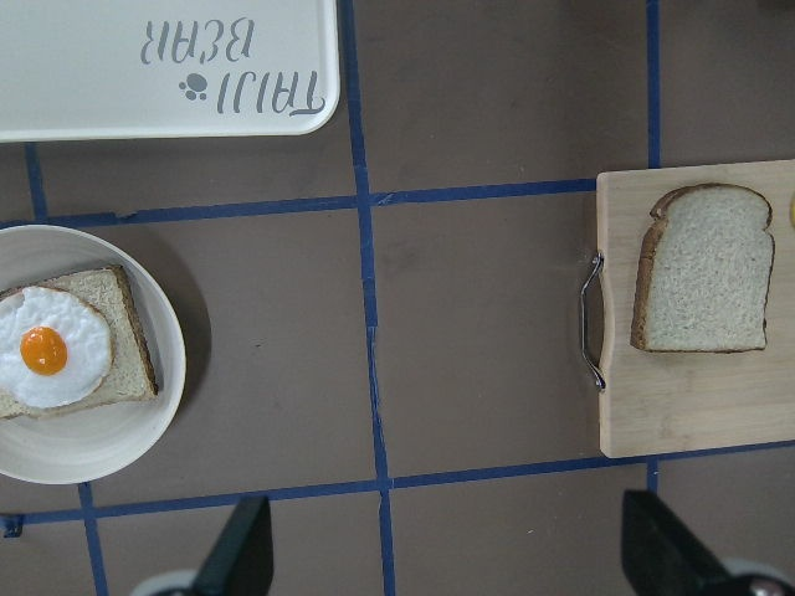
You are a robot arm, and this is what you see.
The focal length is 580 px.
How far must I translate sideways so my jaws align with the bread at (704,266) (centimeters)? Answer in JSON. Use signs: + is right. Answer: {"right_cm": 22.7}
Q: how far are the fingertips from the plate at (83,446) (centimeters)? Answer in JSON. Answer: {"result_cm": 40.2}
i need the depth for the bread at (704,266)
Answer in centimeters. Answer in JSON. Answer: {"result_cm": 45.5}
